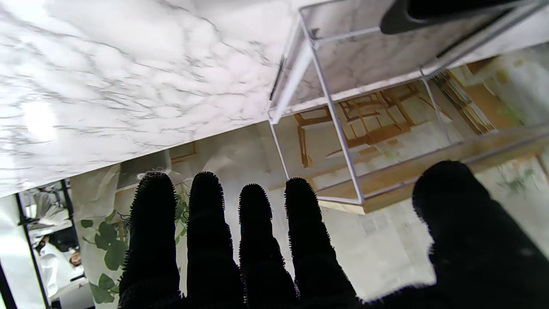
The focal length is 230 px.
Seen from the camera, of the surface at x=305, y=152 and the surface at x=301, y=18 the further one is the surface at x=305, y=152.
In camera coordinates, the surface at x=246, y=113 has a depth of 44.8 cm.
The camera's distance to the surface at x=164, y=165 comes out to 71.7 cm.
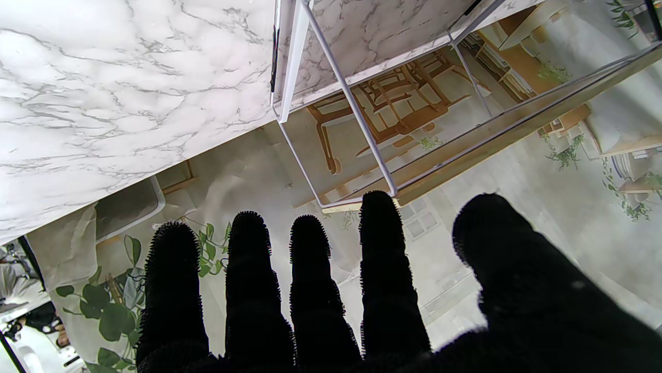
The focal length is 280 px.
Seen from the camera, of the surface at x=268, y=18 and the surface at x=86, y=289 the further one is the surface at x=86, y=289.
In camera coordinates, the surface at x=322, y=170 has a depth of 76.3 cm.
The camera's distance to the surface at x=201, y=276 comes out to 64.0 cm.
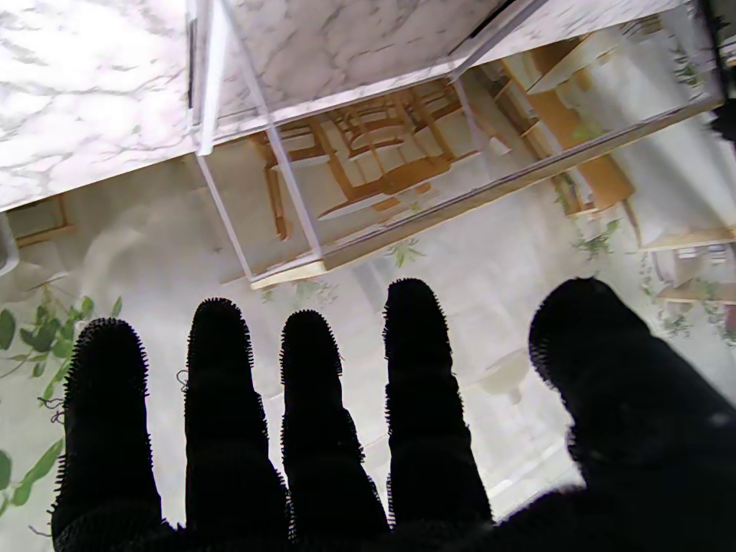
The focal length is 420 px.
Seen from the camera, of the surface at x=55, y=26 and the surface at x=228, y=170 the further one is the surface at x=228, y=170.
In camera coordinates, the surface at x=182, y=77 has a depth of 32.9 cm.
The camera's distance to the surface at x=507, y=393 comes out to 85.8 cm.
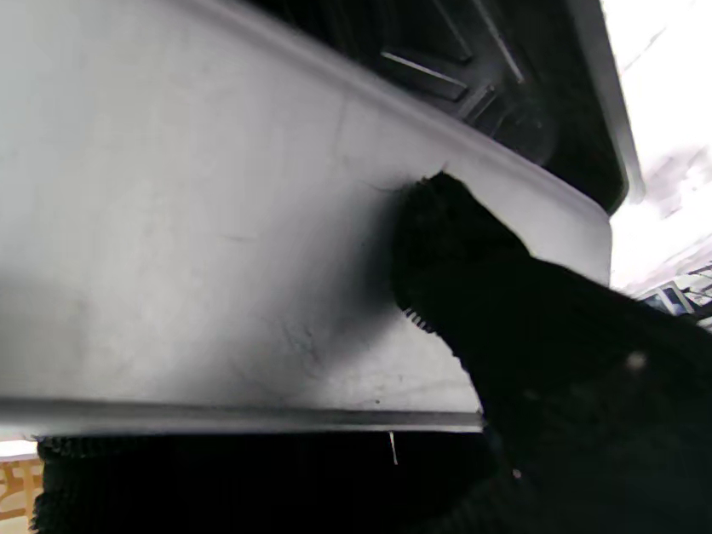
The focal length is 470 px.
Seen from the camera, of the surface at x=520, y=76 and the surface at x=691, y=169 the further one is the surface at x=691, y=169.
In camera coordinates, the surface at x=687, y=209 has a depth of 47.3 cm.
The camera's distance to the surface at x=451, y=89 comes out to 22.1 cm.
